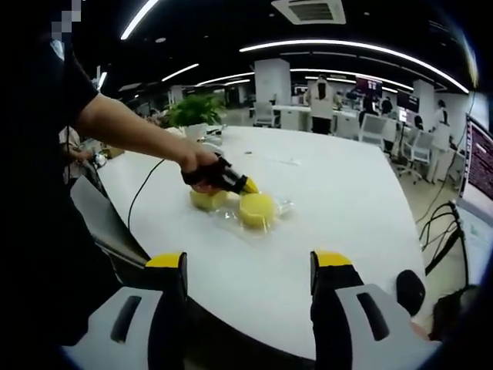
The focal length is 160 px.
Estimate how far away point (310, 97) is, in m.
2.301
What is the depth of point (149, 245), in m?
0.303
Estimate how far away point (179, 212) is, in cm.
40.9
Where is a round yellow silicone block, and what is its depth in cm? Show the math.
Pixel: (256, 206)
Edges: (239, 210), (273, 210)
Size in the image = 273 - 239 = 34 px
True size ≈ 7.3 cm
Depth = focal length × true size / size in the image = 160 × 7.3 / 34 = 34.4 cm
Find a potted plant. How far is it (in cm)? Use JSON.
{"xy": [197, 112], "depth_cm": 87.7}
